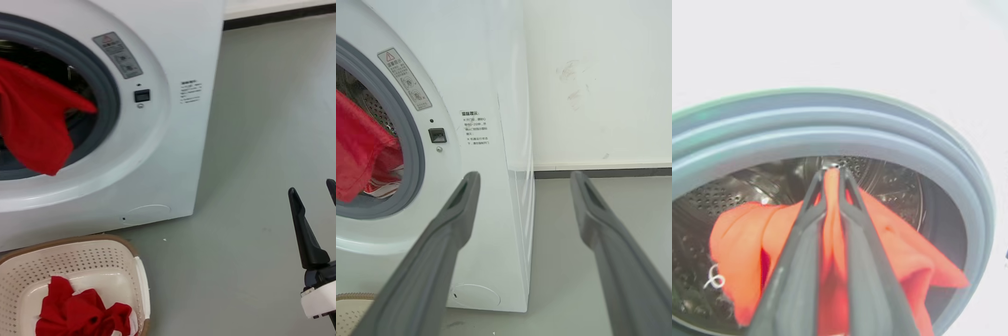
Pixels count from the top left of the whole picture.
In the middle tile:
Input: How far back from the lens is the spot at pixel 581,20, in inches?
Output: 28.2 in
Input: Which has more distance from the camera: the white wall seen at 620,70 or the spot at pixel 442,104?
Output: the white wall seen at 620,70
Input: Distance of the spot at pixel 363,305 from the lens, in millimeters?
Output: 508 mm
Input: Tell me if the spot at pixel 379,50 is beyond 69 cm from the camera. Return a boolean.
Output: false
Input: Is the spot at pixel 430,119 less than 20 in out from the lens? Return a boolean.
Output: true
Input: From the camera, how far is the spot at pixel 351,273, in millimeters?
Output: 563 mm
